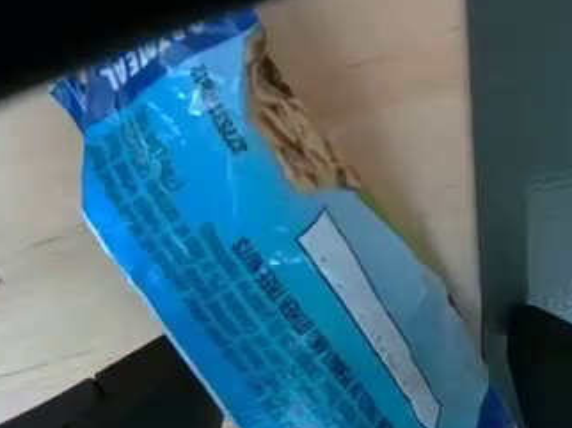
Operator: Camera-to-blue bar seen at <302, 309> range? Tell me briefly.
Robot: 78 millimetres or so.
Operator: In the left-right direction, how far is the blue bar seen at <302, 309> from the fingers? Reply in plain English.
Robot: 13 millimetres to the left to line up with the blue bar seen at <302, 309>.
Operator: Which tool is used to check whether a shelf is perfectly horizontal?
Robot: A spirit level
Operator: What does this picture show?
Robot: A shiny blue snack wrapper with printed text lies on a pale wooden surface, with dark objects around the edges of the view.
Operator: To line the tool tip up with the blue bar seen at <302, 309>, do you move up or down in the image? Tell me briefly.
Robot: Direction: up.
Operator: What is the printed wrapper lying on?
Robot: A light wooden surface
